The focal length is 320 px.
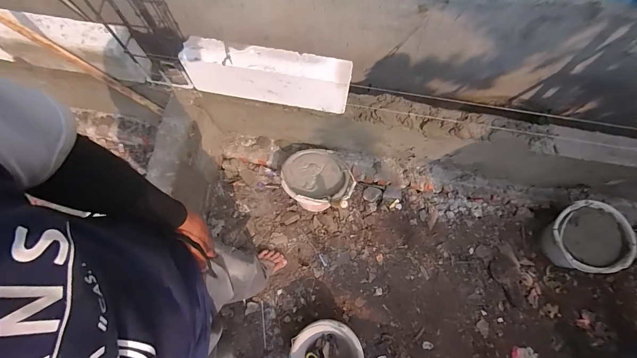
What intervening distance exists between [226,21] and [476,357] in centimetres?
187.9

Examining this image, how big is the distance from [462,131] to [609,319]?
2.902 ft

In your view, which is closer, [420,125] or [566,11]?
[420,125]

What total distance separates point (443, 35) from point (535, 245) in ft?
3.378

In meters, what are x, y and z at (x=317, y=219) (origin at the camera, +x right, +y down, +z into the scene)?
(-0.006, 0.177, 1.388)

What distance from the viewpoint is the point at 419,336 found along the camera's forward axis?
119.2cm

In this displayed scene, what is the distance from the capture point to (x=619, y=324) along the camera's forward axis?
116.4 cm

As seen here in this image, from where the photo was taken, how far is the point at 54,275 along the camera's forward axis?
19.8cm

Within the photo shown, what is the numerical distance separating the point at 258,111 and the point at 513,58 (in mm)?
1266

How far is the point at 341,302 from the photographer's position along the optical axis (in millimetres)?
1261

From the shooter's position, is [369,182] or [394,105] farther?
[369,182]

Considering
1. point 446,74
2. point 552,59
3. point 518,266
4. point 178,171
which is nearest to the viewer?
point 178,171

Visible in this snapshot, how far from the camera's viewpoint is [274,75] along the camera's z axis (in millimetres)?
1033

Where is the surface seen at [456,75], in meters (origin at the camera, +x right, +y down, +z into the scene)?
(0.756, -0.570, 1.748)

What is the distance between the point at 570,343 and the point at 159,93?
1.802 m

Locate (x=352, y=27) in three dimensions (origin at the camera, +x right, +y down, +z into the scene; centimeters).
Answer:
(17.2, -76.1, 159.9)

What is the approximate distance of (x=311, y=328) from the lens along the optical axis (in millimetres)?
1112

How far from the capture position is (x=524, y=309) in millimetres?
1207

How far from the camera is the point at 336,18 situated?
5.180ft

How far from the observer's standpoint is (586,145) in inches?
41.74

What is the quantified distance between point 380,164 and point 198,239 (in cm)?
101.8

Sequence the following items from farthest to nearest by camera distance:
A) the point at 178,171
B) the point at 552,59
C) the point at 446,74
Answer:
the point at 446,74 → the point at 552,59 → the point at 178,171

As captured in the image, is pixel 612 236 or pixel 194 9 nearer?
pixel 612 236
